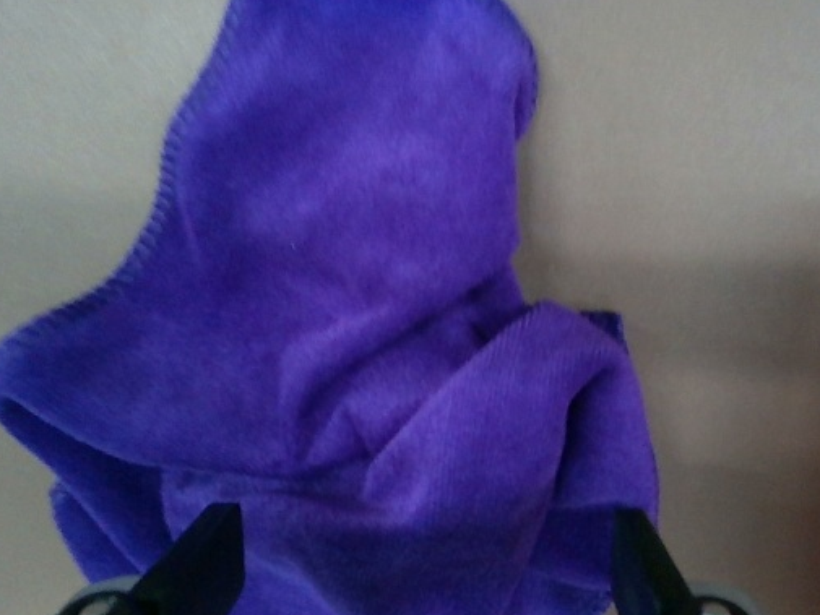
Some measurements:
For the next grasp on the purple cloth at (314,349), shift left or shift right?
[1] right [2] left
[2]
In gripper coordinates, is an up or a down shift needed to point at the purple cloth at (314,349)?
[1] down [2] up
[2]
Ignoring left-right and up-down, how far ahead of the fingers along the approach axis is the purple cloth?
0.007 meters
